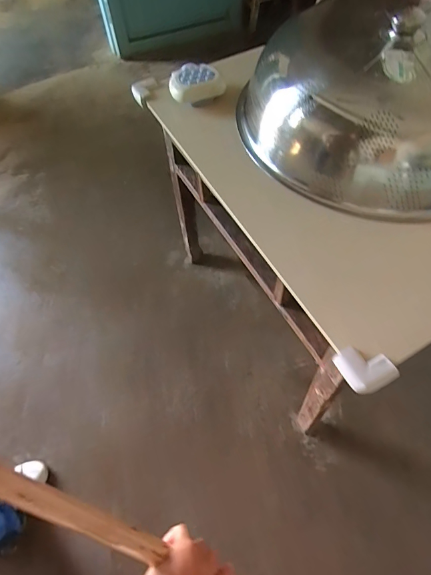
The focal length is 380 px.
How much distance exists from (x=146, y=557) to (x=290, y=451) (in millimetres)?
712

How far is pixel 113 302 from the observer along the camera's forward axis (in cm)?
140.2

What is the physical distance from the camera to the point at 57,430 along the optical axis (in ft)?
3.803

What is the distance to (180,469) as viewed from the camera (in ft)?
3.587

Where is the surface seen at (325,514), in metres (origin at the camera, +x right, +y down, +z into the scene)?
(0.295, 0.608, 1.041)

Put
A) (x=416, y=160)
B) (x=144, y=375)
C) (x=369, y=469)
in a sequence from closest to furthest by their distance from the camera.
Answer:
(x=416, y=160)
(x=369, y=469)
(x=144, y=375)

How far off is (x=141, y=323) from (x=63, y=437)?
0.422 m

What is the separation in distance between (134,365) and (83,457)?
0.299 m

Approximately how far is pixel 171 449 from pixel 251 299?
539 mm

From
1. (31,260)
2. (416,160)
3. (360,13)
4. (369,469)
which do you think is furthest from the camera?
(31,260)

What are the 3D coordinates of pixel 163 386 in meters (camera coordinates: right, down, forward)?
(-0.164, 0.312, 1.214)

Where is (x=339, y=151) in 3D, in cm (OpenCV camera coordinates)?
(24.0, -26.5, 70.9)

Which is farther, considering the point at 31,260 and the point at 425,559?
the point at 31,260

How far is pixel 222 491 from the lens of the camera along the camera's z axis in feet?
3.545

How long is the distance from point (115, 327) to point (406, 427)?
0.995m

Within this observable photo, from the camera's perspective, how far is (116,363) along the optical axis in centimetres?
127.8

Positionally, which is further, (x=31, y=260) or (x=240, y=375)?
(x=31, y=260)

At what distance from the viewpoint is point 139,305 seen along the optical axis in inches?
55.15

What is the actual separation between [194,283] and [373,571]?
0.969 m

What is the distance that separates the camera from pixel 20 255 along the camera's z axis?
150.6 cm

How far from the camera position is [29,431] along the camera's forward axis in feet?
3.824

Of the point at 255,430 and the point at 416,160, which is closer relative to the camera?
the point at 416,160

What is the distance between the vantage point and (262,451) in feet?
3.622
